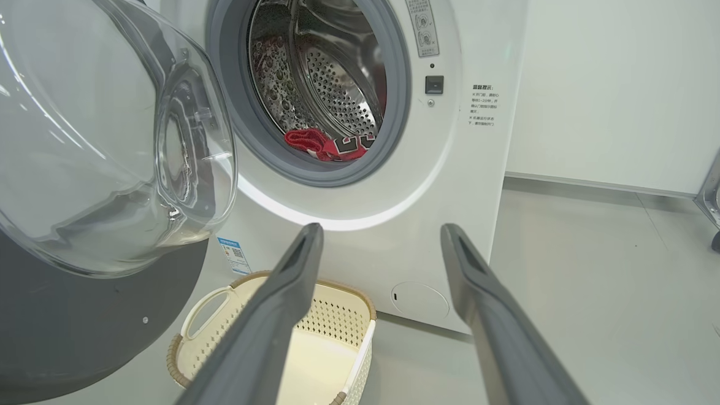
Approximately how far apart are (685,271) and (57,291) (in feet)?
3.52

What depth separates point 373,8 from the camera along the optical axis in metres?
0.33

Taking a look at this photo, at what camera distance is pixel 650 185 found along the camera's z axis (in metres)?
0.80

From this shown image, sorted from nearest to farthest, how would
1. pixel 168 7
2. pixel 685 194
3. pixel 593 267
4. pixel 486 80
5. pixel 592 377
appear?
1. pixel 486 80
2. pixel 168 7
3. pixel 592 377
4. pixel 593 267
5. pixel 685 194

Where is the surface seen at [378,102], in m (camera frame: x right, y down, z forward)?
(0.047, -0.245, 0.739)

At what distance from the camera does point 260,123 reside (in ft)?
1.76

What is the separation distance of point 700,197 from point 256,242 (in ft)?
3.79

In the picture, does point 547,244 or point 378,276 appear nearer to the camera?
point 378,276

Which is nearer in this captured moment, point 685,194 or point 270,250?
point 270,250

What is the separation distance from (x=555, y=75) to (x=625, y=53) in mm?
152

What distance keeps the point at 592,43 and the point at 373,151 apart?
0.67 meters

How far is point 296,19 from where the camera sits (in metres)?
0.70

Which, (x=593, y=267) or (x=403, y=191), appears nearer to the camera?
(x=403, y=191)

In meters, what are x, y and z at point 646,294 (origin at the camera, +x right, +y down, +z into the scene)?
(0.613, 0.197, 0.605)

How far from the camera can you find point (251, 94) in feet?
1.75

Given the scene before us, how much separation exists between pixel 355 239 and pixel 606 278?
1.946 ft

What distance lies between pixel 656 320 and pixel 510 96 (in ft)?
1.96

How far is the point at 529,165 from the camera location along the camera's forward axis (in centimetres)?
91.5

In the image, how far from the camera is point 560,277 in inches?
26.16

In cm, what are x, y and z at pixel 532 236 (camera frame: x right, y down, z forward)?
(45.9, 9.1, 78.7)

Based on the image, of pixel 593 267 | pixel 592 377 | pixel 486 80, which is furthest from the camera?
pixel 593 267

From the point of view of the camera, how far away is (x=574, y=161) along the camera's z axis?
0.86m

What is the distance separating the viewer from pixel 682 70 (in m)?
0.64
